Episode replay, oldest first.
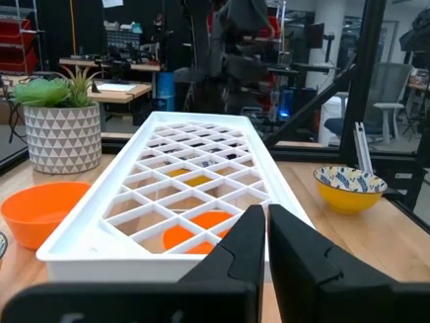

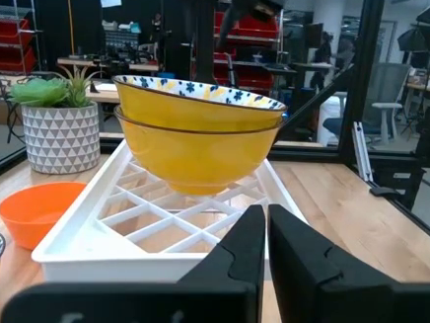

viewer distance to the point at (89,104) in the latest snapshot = 0.65m
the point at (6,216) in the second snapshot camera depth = 0.41m
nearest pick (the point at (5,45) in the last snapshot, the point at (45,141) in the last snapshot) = The point at (45,141) in the last snapshot
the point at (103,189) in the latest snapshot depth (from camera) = 0.23m
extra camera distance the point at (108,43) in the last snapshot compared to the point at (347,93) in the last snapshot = 4.17m
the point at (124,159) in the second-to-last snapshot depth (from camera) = 0.28m
